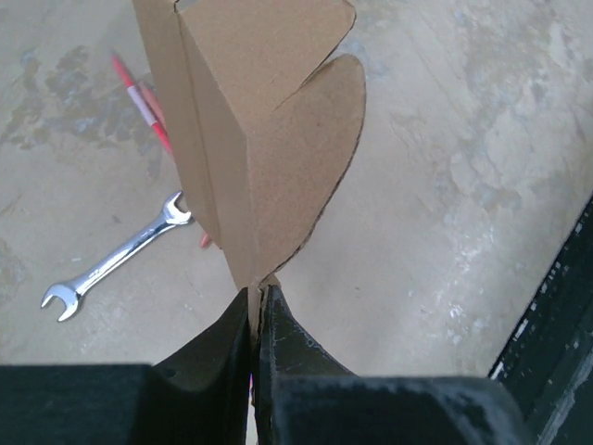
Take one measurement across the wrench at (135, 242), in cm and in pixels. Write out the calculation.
Real size ≈ 13.8 cm
Endpoints: (62, 300), (178, 208)
Size in the image = √((178 - 62)² + (300 - 208)²) = 148 px
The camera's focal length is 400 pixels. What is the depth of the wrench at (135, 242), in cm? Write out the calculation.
Distance = focal length · real size / size in the image = 400 · 13.8 / 148 = 37.3 cm
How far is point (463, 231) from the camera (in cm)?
38.3
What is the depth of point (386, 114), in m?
0.404
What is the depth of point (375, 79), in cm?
41.1
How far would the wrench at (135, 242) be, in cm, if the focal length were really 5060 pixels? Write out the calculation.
Distance = focal length · real size / size in the image = 5060 · 13.8 / 148 = 471.8 cm
